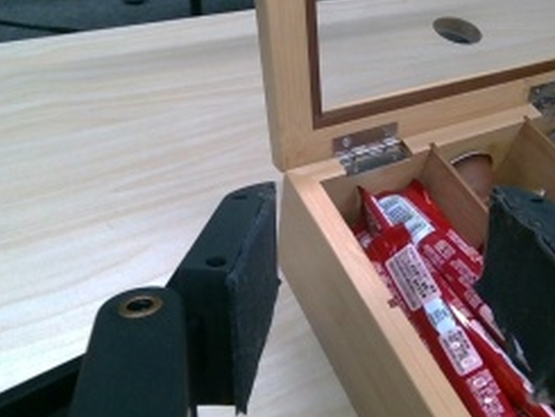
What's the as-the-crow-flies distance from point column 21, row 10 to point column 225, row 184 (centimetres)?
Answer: 152.8 cm
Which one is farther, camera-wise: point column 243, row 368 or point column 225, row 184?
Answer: Point column 225, row 184
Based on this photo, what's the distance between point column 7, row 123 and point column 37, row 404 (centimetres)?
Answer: 32.3 cm
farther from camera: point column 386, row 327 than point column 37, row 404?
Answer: Yes
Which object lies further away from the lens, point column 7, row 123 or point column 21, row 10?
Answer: Point column 21, row 10
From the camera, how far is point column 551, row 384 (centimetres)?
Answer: 7.4 cm
